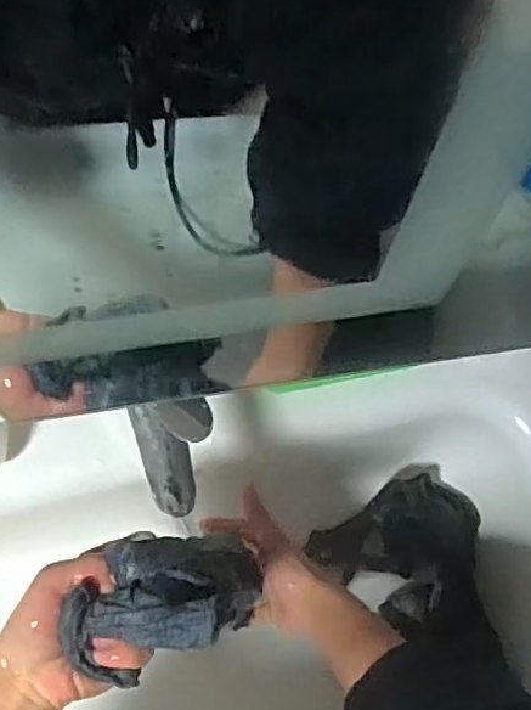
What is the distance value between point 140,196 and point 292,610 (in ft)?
1.234

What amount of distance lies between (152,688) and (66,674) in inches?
10.18

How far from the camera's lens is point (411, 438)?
712mm

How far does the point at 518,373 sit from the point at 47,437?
1.272 ft

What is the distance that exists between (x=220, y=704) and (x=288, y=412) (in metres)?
0.271

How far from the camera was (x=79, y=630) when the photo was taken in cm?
39.0

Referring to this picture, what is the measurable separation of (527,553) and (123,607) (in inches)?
14.89

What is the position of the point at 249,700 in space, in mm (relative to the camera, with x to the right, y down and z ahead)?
(-14, 308, 623)

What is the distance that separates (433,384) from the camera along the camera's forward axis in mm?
631

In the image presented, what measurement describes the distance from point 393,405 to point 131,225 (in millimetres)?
277

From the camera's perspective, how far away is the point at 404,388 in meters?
0.637

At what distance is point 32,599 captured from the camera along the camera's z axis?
1.321ft

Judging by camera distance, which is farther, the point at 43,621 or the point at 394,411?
the point at 394,411

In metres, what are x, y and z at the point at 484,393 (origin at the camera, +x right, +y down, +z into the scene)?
(0.183, 0.034, 0.627)

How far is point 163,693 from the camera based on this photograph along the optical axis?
630mm

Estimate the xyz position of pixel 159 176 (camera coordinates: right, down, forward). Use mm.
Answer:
(-90, -147, 678)

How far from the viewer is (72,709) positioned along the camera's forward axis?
0.616 meters

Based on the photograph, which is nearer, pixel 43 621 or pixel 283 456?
pixel 43 621

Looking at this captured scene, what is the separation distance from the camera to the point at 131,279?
699 mm

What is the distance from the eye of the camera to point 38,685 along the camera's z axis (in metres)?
0.396
